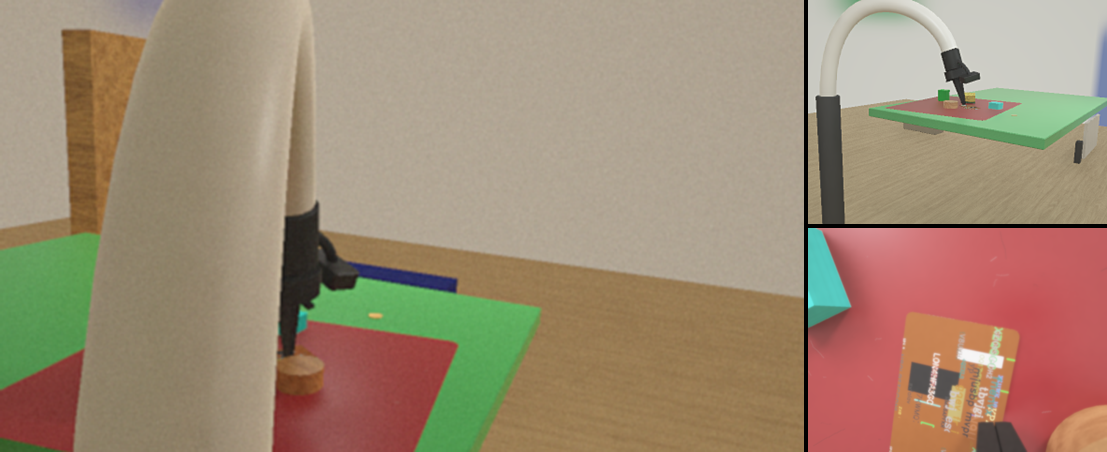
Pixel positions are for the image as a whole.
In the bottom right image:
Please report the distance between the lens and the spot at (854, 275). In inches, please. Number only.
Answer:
4.5
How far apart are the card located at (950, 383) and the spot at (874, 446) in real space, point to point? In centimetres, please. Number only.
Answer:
5.8
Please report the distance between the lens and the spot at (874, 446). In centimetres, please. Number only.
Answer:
12.4
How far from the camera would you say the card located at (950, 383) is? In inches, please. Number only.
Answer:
4.3
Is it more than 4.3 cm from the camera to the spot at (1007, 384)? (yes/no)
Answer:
yes
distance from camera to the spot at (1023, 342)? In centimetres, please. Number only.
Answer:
9.8
